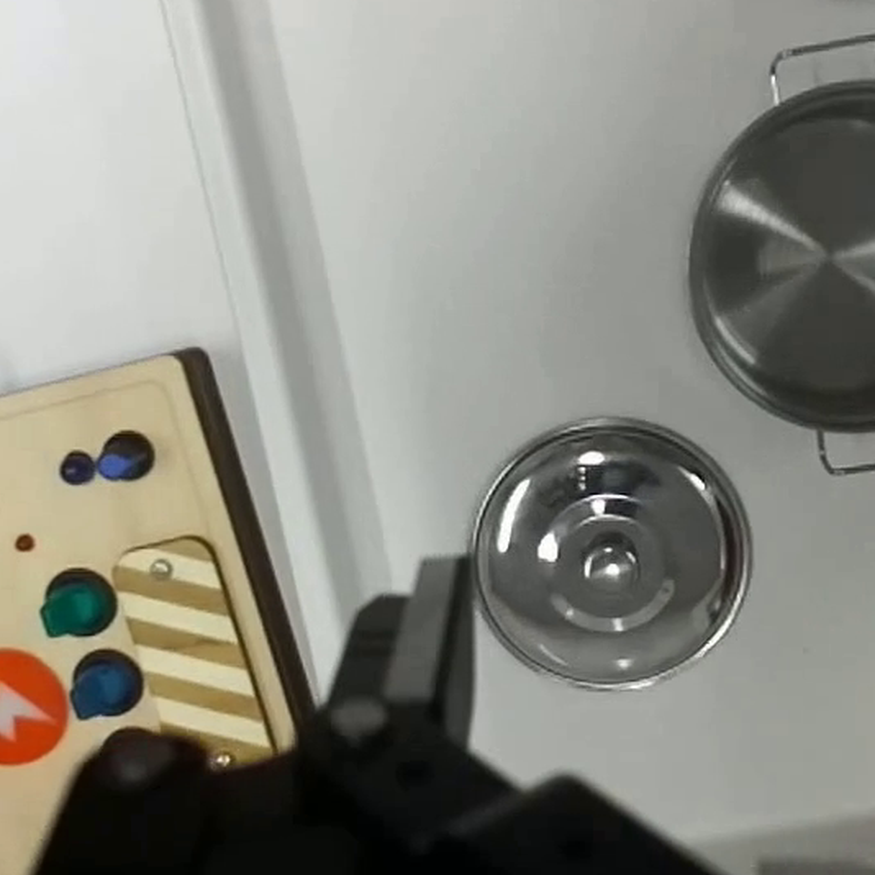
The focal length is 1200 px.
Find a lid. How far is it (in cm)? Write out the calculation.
Pixel: (613, 528)
Endpoints: (488, 493), (733, 615)
Span in pixels = √((733 - 488)² + (615 - 493)²) = 274 px
Physical span ≈ 9.1 cm
Depth = focal length · physical span / span in pixels = 1200 · 9.1 / 274 = 39.9 cm
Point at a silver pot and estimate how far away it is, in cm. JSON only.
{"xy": [862, 233], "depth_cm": 37.3}
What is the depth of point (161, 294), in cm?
39.2
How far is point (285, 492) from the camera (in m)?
0.375
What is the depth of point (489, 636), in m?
0.410
